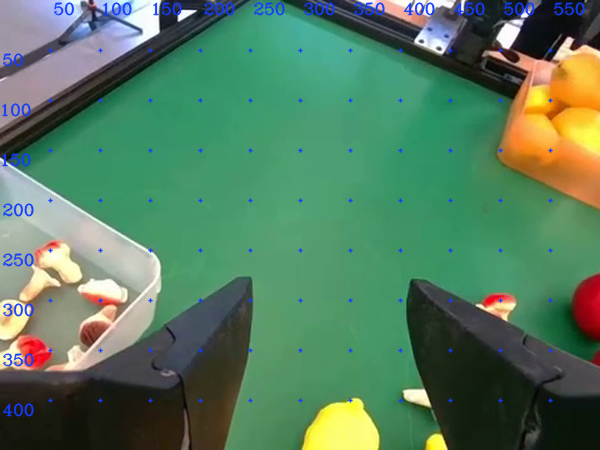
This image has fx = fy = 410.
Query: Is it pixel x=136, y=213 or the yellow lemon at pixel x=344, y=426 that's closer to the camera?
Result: The yellow lemon at pixel x=344, y=426.
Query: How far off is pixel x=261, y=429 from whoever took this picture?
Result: 28.3cm.
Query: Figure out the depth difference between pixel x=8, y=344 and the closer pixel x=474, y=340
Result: 20.4cm.
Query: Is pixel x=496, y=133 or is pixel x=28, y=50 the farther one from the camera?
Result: Pixel x=28, y=50.
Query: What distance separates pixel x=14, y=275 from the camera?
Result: 30.4cm.
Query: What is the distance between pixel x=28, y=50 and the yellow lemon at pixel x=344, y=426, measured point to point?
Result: 214.7cm.
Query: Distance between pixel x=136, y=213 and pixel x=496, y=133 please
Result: 49.5cm.
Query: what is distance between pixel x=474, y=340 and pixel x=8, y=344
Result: 31.9cm.
